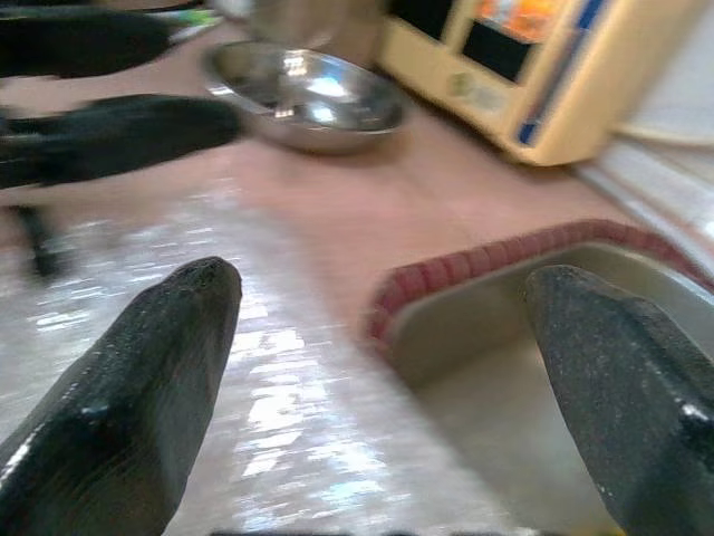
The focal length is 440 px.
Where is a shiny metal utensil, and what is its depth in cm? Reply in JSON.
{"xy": [308, 101], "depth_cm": 38.0}
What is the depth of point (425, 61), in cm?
41.4
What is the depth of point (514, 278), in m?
0.310
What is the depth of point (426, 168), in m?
0.353
